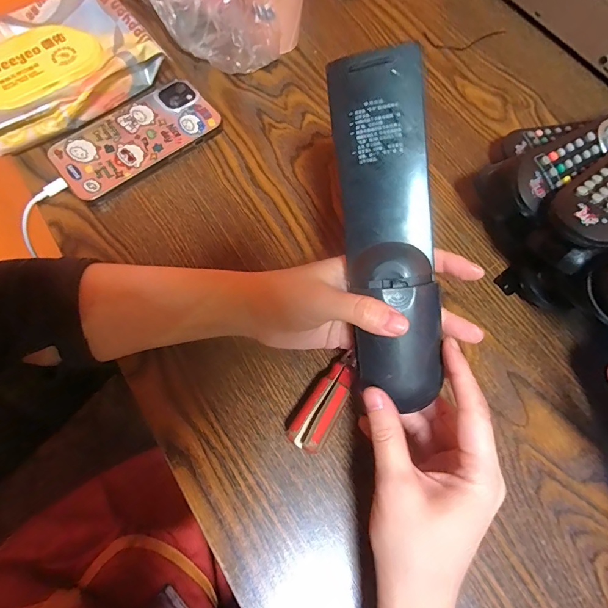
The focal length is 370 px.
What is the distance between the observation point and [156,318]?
24.7 cm

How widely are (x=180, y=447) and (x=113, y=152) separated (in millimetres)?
263

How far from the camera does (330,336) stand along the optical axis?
0.258m

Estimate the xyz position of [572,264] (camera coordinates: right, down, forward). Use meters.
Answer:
(0.182, -0.027, 0.254)

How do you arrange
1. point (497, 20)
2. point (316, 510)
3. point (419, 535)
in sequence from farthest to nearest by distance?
1. point (497, 20)
2. point (316, 510)
3. point (419, 535)

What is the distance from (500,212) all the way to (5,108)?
434 millimetres

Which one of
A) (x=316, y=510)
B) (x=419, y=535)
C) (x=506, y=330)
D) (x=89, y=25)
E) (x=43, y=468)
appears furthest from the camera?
(x=43, y=468)

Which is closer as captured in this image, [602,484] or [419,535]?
[419,535]

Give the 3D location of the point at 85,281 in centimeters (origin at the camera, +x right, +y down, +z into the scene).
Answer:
(-14.3, -1.5, 24.5)

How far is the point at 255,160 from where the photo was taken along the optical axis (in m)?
0.354

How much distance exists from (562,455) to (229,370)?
0.248m

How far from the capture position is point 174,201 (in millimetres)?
334

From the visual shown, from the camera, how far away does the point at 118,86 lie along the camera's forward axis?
1.163ft

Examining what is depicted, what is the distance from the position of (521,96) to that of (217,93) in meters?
0.312

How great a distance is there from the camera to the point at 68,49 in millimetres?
345

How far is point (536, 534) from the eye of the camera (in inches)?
9.83

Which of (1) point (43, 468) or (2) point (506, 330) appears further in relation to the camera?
(1) point (43, 468)

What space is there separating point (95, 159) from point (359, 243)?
0.264m

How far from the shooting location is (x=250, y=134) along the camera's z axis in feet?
1.199

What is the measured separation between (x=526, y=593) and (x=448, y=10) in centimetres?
55.7

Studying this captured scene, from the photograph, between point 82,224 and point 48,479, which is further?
point 48,479

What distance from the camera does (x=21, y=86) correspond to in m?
0.333

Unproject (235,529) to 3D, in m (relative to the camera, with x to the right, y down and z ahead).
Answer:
(-0.045, 0.148, 0.246)
